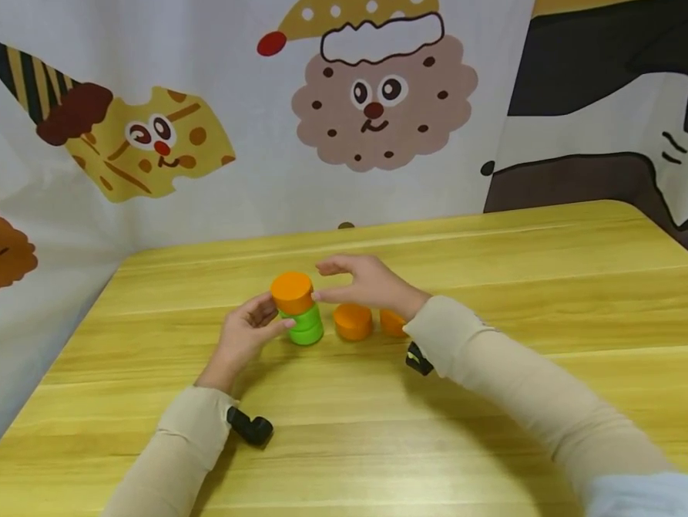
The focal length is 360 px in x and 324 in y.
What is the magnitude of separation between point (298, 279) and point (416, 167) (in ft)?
1.10

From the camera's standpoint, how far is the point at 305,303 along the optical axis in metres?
0.46

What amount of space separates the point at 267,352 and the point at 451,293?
29.4 centimetres

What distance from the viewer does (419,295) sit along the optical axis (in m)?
0.40

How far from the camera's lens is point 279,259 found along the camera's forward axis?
26.92 inches

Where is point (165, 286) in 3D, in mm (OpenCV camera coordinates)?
(-333, 59, 658)

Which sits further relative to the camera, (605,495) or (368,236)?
(368,236)

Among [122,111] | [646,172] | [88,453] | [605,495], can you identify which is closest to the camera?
[605,495]

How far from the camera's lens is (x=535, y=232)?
25.95 inches

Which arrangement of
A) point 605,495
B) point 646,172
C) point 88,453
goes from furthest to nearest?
point 646,172
point 88,453
point 605,495

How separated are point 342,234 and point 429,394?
385 millimetres

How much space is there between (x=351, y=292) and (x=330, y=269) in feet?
0.23

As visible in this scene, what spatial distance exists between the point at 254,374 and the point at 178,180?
15.72 inches

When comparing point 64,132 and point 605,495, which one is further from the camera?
point 64,132

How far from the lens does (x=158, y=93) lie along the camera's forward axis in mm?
517

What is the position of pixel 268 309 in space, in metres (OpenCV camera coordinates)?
(-0.106, 0.079, 0.499)

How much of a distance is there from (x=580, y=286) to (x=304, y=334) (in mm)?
421

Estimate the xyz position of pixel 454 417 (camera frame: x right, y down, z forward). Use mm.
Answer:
(129, 204, 419)

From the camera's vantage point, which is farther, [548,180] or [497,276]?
[548,180]

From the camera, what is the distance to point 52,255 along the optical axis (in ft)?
1.88

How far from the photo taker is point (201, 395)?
38.6 cm

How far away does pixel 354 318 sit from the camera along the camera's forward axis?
502mm

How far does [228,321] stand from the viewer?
0.45 meters
